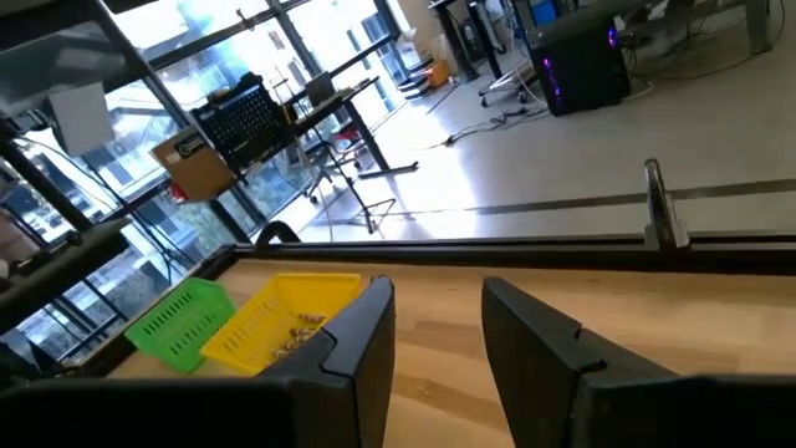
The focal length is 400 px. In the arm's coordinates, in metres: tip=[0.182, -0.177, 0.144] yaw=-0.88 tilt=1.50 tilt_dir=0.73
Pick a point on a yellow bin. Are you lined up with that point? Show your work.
Yellow bin: pixel (294, 294)
Where the gripper would land if lowered vertically: below the picture
Gap right in the picture ≈ -0.216 m
Gap up in the picture ≈ 0.282 m
Picture right, in the arm's axes = (cos(yaw), sin(yaw)) = (cos(-0.88), sin(-0.88)) = (0.637, -0.771)
Picture up, in the arm's axes = (-sin(yaw), cos(yaw)) = (0.771, 0.637)
Move = gap right × picture right + gap up × picture up = -0.216 × (0.637, -0.771) + 0.282 × (0.771, 0.637) = (0.080, 0.346) m
New position = tip + move = (0.182, -0.177) + (0.080, 0.346) = (0.262, 0.169) m
Distance to move = √(0.080² + 0.346²) = 0.355 m
Lined up (within 0.02 m)? 0.355 ≥ 0.02, so no
